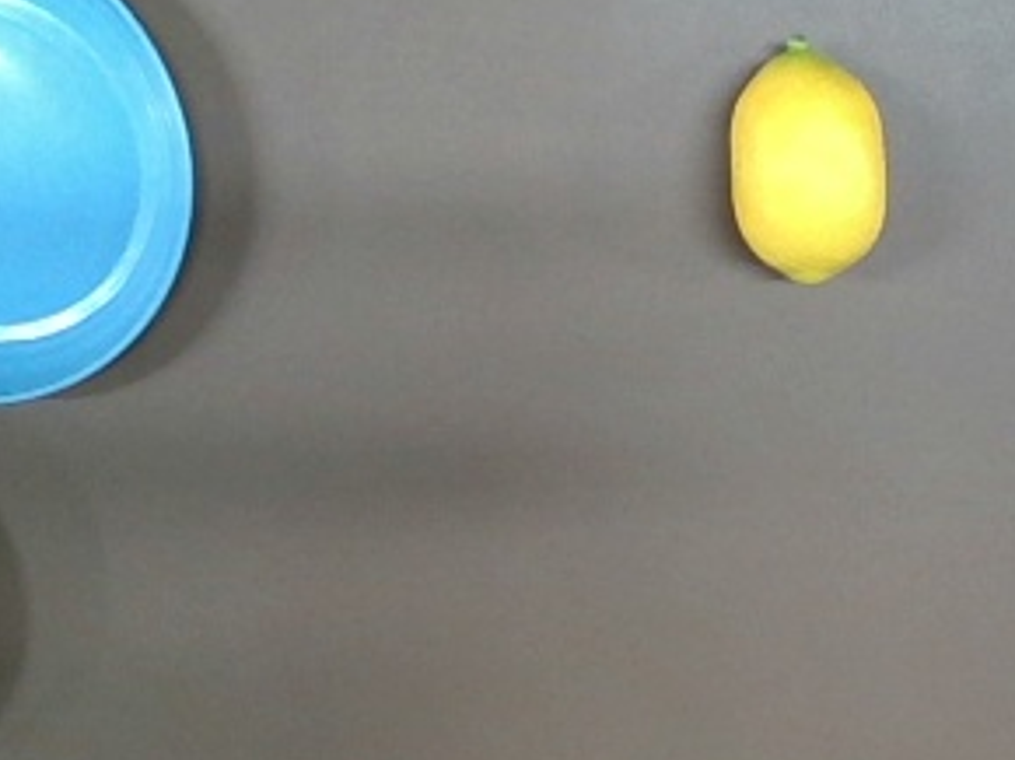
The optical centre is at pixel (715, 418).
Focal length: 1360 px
Question: Estimate the camera-relative 3D coordinates of the lemon. Units: centimeters. Axes: x right, y up, z backward.
Answer: 3.2, 10.7, -49.2

